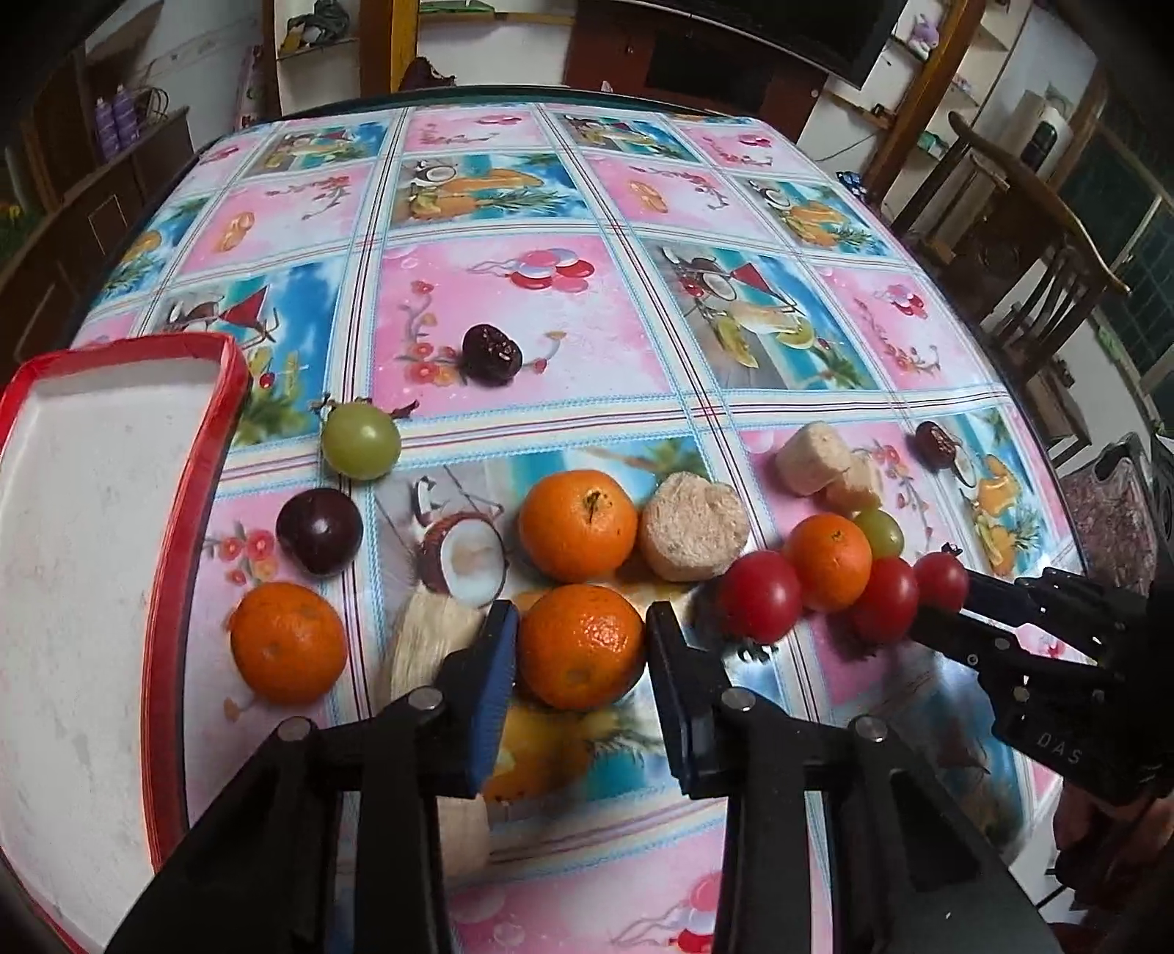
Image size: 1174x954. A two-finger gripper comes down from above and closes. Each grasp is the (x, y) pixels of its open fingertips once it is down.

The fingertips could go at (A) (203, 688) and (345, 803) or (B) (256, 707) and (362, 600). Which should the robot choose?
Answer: B

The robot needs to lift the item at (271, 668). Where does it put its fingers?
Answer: [[266, 570], [352, 738]]

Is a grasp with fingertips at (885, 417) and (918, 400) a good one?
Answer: No

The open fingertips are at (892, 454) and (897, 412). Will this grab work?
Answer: No

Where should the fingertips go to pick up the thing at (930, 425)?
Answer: [[901, 423], [955, 475]]

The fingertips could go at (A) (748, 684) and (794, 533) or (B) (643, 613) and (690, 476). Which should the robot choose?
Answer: B

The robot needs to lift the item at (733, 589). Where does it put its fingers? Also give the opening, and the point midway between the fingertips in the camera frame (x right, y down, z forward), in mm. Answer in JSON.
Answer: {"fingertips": [[660, 640], [698, 465]], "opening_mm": 67, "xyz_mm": [34, 16, 150]}

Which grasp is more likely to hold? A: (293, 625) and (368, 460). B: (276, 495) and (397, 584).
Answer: B

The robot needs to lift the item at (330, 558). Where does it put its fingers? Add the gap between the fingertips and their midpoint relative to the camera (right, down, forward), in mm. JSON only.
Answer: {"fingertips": [[273, 492], [400, 591]], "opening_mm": 62, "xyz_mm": [-82, 14, 130]}

